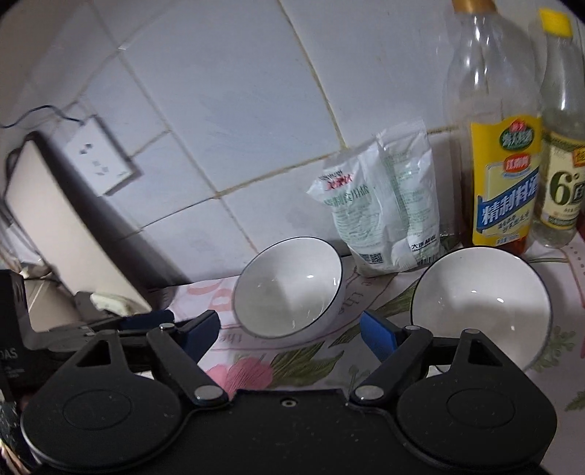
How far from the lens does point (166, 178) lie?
288 millimetres

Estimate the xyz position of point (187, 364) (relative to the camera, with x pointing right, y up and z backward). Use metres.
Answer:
(-0.028, -0.031, -0.069)

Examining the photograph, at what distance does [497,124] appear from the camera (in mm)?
133

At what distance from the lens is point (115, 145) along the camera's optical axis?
10.03 inches

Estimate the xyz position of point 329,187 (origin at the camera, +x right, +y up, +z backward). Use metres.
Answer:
(0.036, 0.057, -0.230)

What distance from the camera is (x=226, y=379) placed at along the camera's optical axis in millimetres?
279

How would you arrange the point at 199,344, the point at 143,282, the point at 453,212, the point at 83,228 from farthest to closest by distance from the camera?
the point at 143,282, the point at 83,228, the point at 453,212, the point at 199,344

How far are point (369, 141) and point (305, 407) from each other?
206 millimetres

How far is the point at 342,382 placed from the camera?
22.8 cm

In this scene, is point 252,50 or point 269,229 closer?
point 252,50

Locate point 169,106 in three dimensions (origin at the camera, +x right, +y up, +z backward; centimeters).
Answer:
(-11.6, 14.4, -22.2)

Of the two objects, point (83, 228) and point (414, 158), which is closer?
point (414, 158)

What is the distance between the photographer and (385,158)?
8.18 inches

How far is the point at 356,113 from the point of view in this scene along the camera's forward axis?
0.210 m

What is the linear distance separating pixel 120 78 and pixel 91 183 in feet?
0.537

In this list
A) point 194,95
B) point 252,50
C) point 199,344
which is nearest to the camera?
point 199,344

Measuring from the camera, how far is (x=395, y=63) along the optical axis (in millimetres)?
169

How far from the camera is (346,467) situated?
37 millimetres

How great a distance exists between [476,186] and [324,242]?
158mm

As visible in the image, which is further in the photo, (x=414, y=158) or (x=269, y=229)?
(x=269, y=229)

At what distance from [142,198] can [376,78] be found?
30.2 cm

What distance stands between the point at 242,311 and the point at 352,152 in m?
0.185

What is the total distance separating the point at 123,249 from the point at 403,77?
44.5 cm
